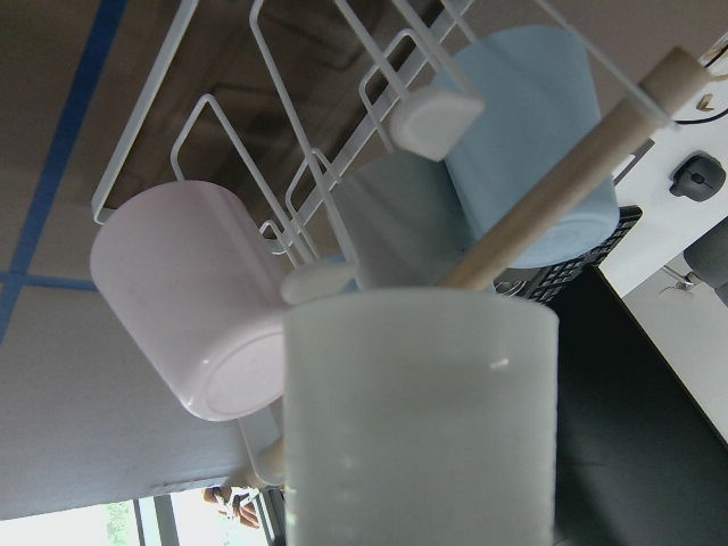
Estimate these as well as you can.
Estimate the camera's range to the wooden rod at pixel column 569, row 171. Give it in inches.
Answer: 6.2 in
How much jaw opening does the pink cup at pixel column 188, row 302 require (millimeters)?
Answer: 63 mm
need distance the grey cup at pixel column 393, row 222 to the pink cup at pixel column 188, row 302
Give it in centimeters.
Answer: 9.5 cm
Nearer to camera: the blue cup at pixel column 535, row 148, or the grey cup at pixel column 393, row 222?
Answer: the blue cup
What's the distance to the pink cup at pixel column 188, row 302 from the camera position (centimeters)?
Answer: 19.1 cm
